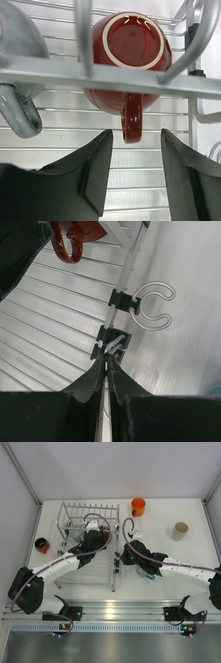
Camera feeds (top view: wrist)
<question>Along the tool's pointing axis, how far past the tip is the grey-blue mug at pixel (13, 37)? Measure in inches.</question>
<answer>About 2.0 in, forward only.</answer>
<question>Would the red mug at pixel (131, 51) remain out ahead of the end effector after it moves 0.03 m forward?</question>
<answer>yes</answer>
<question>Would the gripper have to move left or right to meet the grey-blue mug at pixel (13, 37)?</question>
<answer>Left.</answer>
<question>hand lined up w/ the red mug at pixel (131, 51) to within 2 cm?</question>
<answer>no</answer>
